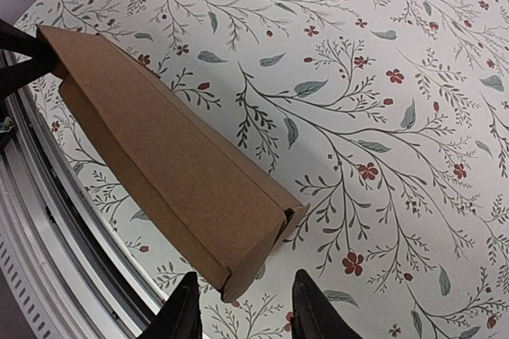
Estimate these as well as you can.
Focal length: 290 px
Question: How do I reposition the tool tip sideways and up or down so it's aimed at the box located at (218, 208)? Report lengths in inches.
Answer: left by 0.4 in, up by 0.3 in

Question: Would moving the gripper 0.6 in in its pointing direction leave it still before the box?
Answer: yes

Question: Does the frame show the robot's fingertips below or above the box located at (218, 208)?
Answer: below

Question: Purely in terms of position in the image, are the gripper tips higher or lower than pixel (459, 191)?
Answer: lower

